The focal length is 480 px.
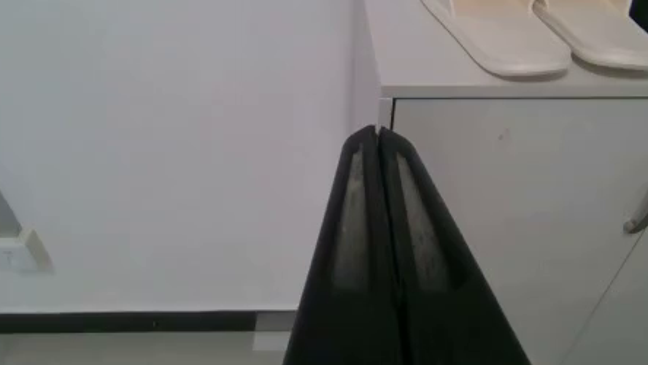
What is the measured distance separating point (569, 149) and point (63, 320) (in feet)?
2.692

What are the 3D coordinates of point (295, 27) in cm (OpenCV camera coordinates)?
(-3.1, -16.4, 49.6)

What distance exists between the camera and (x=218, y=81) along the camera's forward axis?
533 millimetres

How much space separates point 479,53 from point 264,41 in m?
0.282

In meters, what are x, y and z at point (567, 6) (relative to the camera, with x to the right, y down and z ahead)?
(0.171, -0.124, 0.324)

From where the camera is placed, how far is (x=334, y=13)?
48.5 centimetres

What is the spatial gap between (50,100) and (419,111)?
1.493 ft

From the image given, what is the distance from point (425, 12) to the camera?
349mm

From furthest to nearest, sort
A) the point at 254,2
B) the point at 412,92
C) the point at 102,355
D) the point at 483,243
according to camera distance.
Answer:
the point at 102,355, the point at 254,2, the point at 483,243, the point at 412,92

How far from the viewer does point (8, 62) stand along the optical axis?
1.678 feet

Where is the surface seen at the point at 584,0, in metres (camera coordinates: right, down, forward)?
(0.190, -0.133, 0.335)

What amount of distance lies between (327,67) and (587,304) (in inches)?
13.74

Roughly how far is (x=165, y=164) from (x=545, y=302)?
0.457 m

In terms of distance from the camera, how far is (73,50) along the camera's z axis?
1.656ft

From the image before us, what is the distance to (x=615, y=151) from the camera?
309 millimetres

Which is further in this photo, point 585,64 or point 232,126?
point 232,126

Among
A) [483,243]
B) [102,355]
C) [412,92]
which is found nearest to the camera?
[412,92]

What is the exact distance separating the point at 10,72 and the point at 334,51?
353 mm

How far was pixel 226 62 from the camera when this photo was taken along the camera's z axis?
20.46 inches

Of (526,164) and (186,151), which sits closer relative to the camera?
(526,164)

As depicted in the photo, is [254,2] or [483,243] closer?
[483,243]

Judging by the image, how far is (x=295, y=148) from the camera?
1.945 feet

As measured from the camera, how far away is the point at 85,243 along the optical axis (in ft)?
2.289
